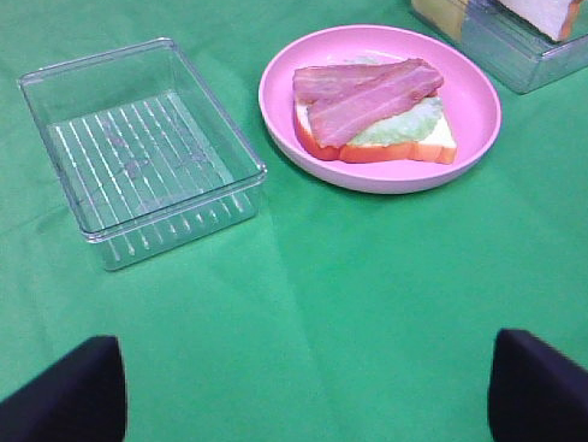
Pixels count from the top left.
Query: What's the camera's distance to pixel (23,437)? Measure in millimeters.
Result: 82
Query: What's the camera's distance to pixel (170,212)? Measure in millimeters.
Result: 404
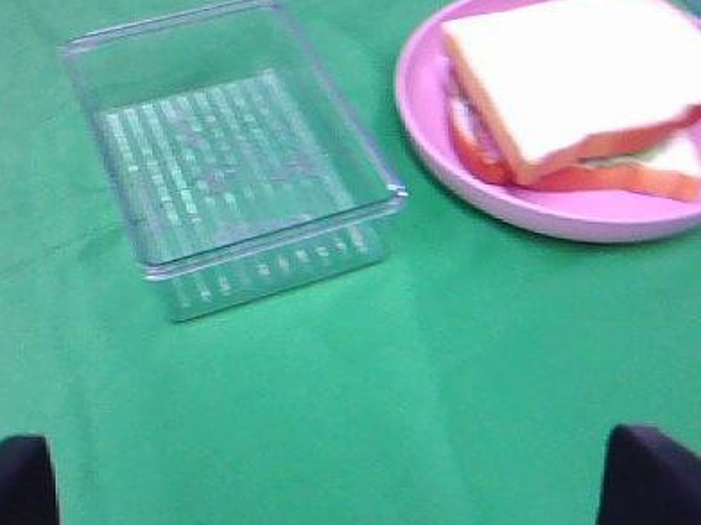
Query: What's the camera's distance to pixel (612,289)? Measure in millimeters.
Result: 456
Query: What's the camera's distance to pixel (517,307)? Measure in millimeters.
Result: 448
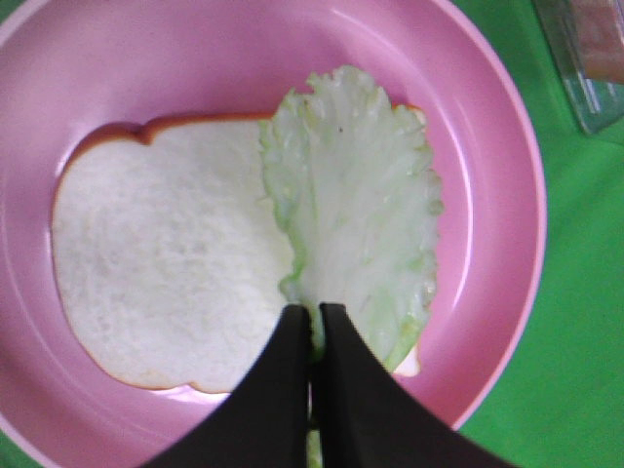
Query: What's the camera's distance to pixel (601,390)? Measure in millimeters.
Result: 255
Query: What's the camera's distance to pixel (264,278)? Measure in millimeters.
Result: 171
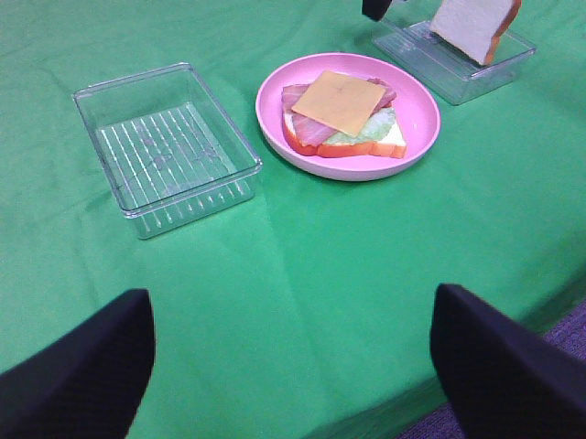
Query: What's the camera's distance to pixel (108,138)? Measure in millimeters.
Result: 510
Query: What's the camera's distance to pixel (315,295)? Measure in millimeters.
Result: 397
